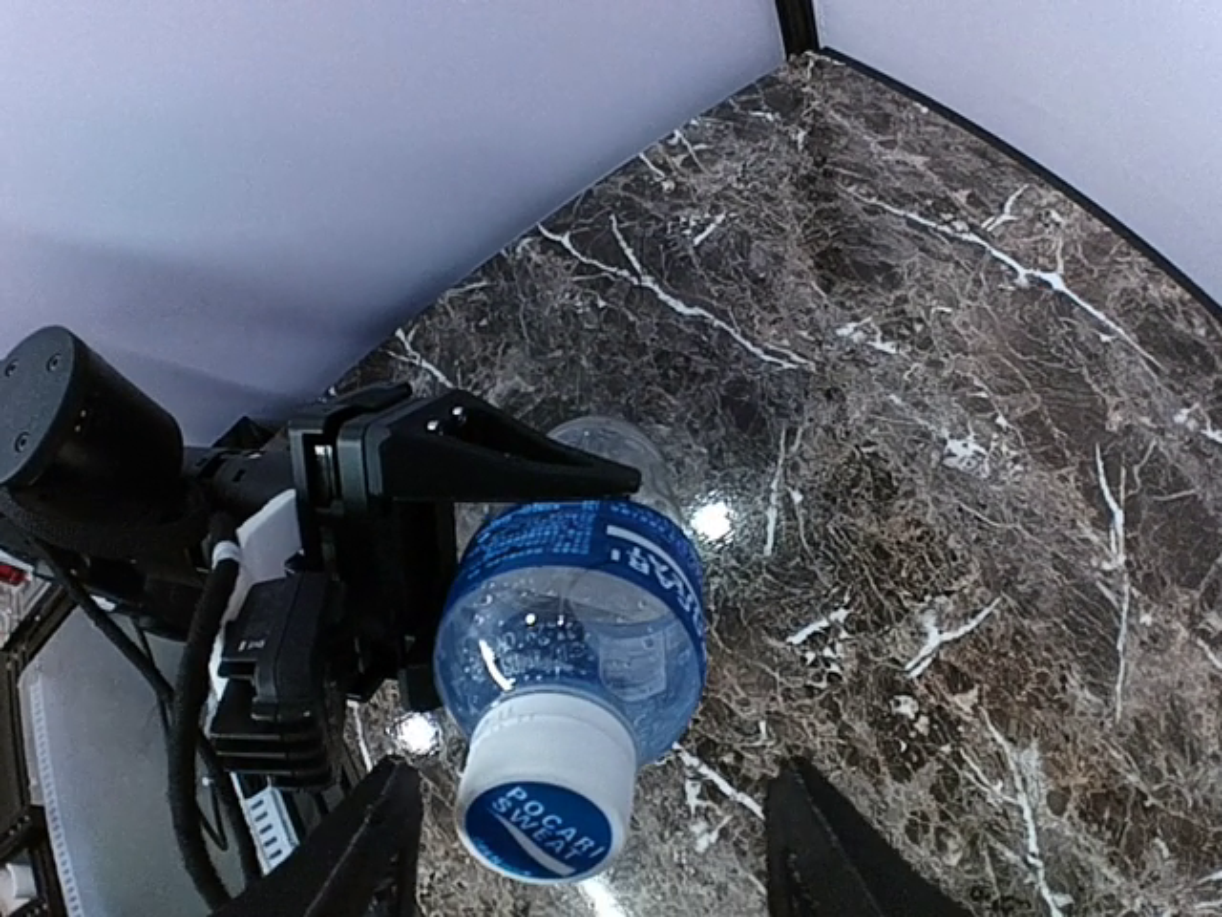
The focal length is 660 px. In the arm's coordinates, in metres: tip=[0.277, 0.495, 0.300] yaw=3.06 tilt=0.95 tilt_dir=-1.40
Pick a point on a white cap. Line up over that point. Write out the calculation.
White cap: at (545, 791)
Spot straight below the gripper: (595, 792)
Error right in the picture ~ -0.007 m
Error up in the picture ~ -0.001 m
Picture right, in the arm's axes = (cos(yaw), sin(yaw)) = (cos(3.06), sin(3.06)) = (-0.997, 0.082)
Picture up, in the arm's axes = (-sin(yaw), cos(yaw)) = (-0.082, -0.997)
Move = error right * picture right + error up * picture up = -0.007 * (-0.997, 0.082) + (-0.001) * (-0.082, -0.997) = (0.007, 0.000) m
Target = tip + move = (0.277, 0.495) + (0.007, 0.000) = (0.284, 0.495) m
Distance to move = sqrt(0.007**2 + 0.000**2) = 0.007 m
Already lined up (within 0.02 m)? 0.007 < 0.02, so yes
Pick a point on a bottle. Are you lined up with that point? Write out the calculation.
Bottle: at (569, 660)
Spot straight below the gripper: (595, 792)
Error right in the picture ~ -0.016 m
Error up in the picture ~ 0.026 m
Picture right, in the arm's axes = (cos(yaw), sin(yaw)) = (cos(3.06), sin(3.06)) = (-0.997, 0.082)
Picture up, in the arm's axes = (-sin(yaw), cos(yaw)) = (-0.082, -0.997)
Move = error right * picture right + error up * picture up = -0.016 * (-0.997, 0.082) + 0.026 * (-0.082, -0.997) = (0.014, -0.027) m
Target = tip + move = (0.277, 0.495) + (0.014, -0.027) = (0.291, 0.468) m
Distance to move = sqrt(0.014**2 + (-0.027)**2) = 0.030 m
Lined up (within 0.02 m)? 0.030 >= 0.02, so no
